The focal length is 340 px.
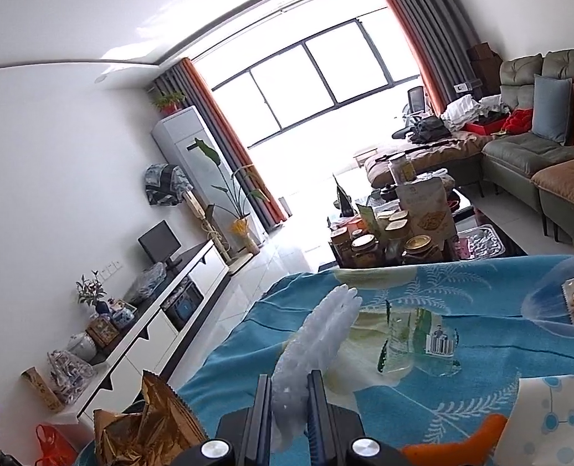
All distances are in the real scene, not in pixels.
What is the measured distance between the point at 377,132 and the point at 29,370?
4.527m

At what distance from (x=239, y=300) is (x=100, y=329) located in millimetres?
1048

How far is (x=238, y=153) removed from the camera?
3.551 meters

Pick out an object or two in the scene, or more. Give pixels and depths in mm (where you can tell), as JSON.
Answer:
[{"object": "orange peel", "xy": [450, 450], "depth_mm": 141}, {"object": "white foam fruit net", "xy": [317, 333]}]

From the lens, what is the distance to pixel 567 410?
104 mm

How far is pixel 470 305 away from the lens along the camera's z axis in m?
0.259

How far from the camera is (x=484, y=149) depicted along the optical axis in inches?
72.13

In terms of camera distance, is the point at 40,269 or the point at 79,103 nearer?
the point at 40,269

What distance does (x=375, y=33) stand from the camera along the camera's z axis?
12.902 ft

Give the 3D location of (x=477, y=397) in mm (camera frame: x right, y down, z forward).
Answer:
(125, 100, 176)

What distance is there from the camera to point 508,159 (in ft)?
4.963

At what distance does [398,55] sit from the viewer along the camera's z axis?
3.979 metres

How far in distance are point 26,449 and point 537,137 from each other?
3197 millimetres

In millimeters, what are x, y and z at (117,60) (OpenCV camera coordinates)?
(-1537, -1696, 2617)

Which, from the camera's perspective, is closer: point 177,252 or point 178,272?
point 178,272

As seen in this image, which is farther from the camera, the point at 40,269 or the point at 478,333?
the point at 40,269

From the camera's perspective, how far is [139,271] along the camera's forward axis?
2.436 metres

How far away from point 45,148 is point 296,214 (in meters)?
2.731
